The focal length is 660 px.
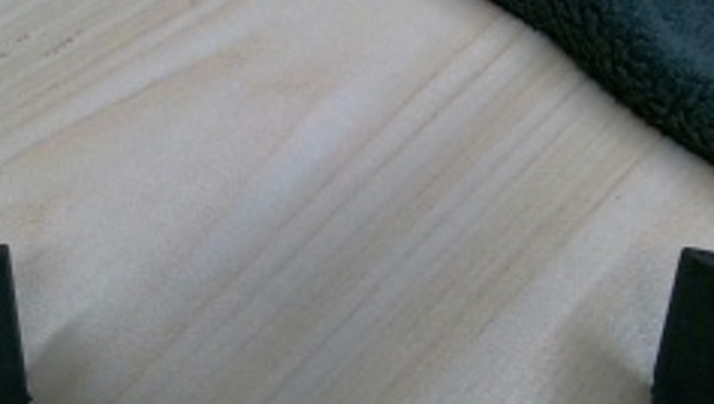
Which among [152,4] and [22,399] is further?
[152,4]

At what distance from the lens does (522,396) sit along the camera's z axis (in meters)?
0.098

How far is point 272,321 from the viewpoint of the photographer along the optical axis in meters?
0.100

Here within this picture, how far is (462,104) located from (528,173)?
18 millimetres

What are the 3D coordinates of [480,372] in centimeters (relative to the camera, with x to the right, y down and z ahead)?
(1.8, 2.6, 10.0)

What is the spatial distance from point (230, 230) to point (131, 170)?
0.83 inches

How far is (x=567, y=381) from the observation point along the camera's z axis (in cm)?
10.0

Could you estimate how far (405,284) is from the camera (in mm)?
105

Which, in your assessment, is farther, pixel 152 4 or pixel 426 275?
pixel 152 4

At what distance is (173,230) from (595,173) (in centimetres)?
7.3

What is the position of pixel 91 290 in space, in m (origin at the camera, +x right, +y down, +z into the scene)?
(-0.042, 0.014, 0.099)

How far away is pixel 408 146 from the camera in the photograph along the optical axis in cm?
11.8

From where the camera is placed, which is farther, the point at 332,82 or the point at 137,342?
the point at 332,82

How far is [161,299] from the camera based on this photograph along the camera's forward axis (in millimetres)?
99

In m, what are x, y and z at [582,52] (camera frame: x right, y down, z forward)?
(0.042, -0.028, 0.130)

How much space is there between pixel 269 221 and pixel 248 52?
37 mm

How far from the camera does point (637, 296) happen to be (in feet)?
0.356

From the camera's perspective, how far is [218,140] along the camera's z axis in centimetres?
11.5

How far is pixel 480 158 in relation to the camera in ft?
0.388

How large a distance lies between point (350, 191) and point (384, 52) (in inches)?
1.25

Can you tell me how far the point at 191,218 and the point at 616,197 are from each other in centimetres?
7.2
